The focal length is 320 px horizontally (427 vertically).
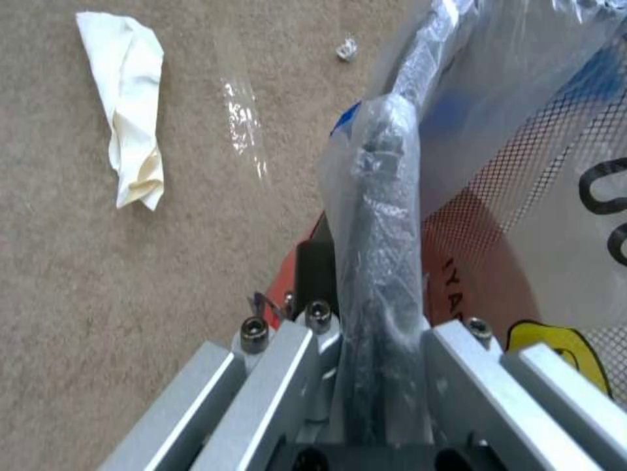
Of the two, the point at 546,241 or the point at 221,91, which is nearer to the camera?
the point at 546,241

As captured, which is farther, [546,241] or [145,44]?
[145,44]

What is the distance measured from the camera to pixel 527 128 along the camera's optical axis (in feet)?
0.565

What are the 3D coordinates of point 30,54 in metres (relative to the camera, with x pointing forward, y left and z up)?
(0.410, 0.366, 0.175)

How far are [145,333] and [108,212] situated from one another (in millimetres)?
120

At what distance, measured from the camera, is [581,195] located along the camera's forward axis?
0.172 meters

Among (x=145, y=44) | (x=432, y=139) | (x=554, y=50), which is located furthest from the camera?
(x=145, y=44)

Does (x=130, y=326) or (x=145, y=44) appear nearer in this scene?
(x=130, y=326)

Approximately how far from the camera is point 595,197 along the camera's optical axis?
0.168 metres

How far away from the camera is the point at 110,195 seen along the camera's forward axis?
379 mm

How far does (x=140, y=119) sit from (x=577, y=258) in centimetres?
42.8

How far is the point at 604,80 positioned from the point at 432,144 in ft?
0.267

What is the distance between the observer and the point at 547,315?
196mm

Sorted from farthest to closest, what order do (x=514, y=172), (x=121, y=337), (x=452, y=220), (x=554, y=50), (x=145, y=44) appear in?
(x=145, y=44) > (x=121, y=337) > (x=452, y=220) > (x=514, y=172) > (x=554, y=50)

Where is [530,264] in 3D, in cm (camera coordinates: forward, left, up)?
(19.9, -13.5, -1.4)

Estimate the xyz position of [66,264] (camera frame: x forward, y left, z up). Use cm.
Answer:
(34.7, 27.1, -2.4)

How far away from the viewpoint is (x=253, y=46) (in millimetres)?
495

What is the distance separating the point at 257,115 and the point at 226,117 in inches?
1.73

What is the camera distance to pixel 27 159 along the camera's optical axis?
37.1 cm

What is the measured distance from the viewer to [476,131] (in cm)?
15.7

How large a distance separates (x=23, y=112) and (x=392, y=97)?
479 millimetres

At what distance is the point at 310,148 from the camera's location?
1.517 feet

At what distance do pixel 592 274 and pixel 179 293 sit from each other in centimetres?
36.1
